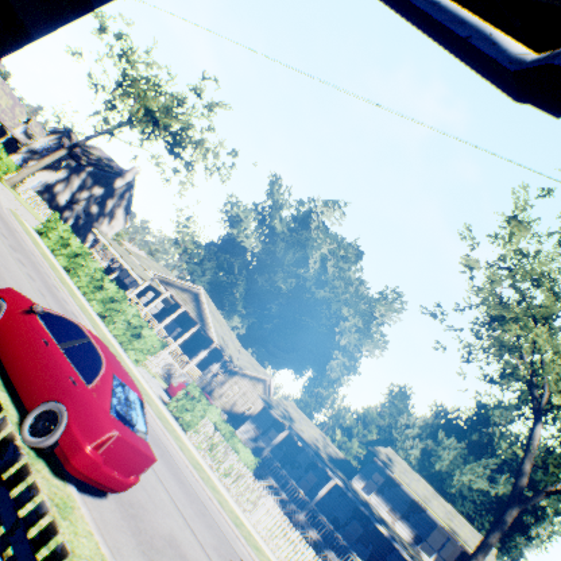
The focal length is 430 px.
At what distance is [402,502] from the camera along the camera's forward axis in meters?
31.3

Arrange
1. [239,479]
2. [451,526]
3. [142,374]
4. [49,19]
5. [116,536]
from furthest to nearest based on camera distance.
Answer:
1. [451,526]
2. [142,374]
3. [239,479]
4. [116,536]
5. [49,19]

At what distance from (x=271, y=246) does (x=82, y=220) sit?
97.4ft

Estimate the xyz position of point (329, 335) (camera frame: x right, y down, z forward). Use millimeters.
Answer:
(7853, 8771, 66919)

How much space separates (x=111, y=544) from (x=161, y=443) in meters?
8.48

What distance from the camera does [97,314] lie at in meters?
26.1

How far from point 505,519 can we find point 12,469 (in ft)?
58.8

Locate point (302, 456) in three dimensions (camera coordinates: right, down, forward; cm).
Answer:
(191, 1477, 3515)

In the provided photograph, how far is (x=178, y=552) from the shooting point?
345 inches

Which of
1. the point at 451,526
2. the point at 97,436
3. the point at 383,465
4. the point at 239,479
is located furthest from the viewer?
the point at 383,465

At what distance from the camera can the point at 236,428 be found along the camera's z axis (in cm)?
4052

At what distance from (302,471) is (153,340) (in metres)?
18.4

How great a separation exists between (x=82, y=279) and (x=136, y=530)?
73.9 feet

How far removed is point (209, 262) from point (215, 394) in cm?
4053

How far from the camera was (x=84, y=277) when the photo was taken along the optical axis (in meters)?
27.6

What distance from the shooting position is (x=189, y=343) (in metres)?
41.4

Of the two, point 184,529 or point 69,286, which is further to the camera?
point 69,286

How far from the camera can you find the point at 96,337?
8402mm

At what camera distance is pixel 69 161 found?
180 ft

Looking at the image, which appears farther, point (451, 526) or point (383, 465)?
point (383, 465)

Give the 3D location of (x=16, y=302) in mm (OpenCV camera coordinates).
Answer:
(-4991, 465, 8687)

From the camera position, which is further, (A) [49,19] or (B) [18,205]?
(B) [18,205]

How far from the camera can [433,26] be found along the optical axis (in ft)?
6.35
